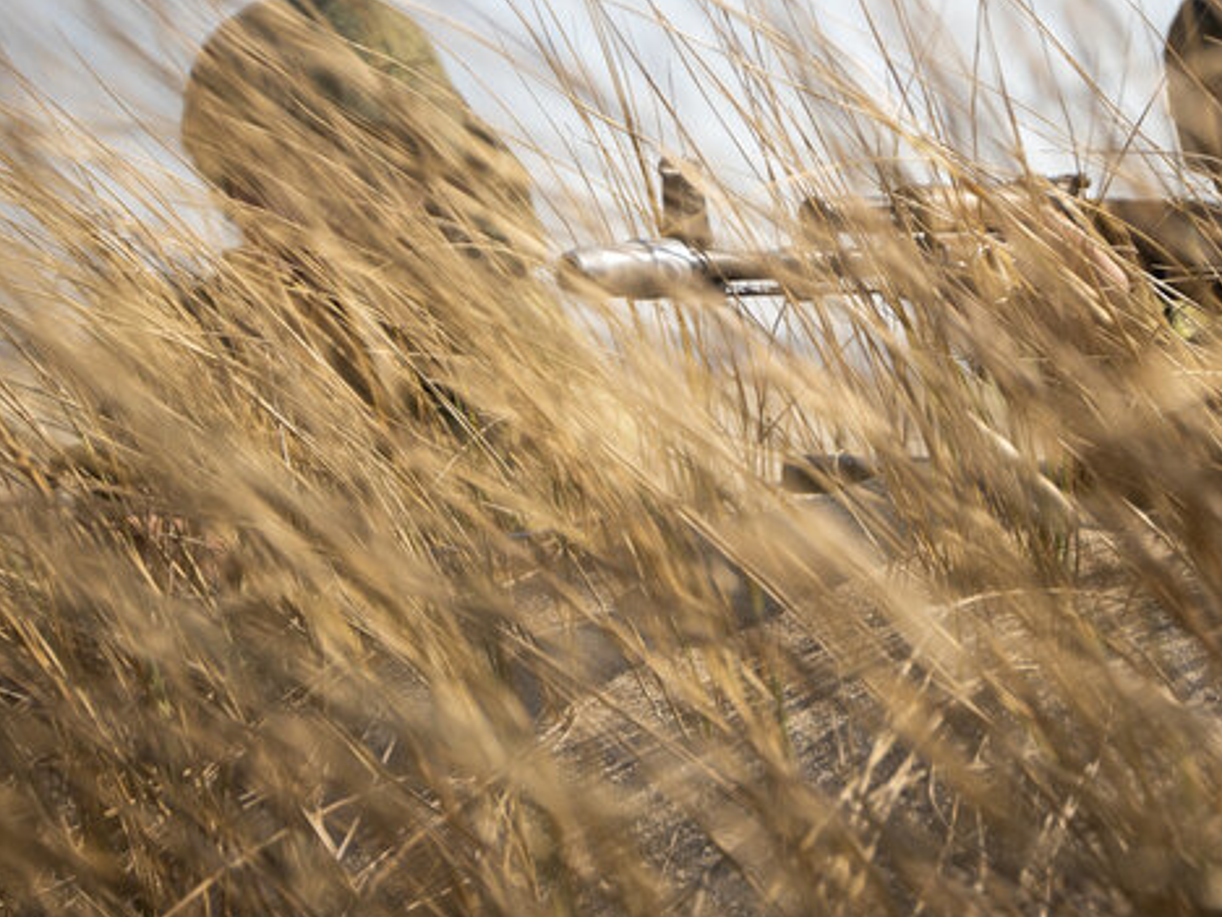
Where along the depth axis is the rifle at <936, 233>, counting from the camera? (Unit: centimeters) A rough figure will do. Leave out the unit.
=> 102
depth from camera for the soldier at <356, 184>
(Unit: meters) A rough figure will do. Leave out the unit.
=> 1.08
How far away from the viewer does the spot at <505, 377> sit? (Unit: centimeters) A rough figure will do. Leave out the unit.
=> 95
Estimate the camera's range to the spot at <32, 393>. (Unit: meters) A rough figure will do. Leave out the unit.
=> 1.07
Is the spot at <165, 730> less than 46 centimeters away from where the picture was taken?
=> No.
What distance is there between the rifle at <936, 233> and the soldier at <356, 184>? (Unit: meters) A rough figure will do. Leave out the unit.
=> 0.43
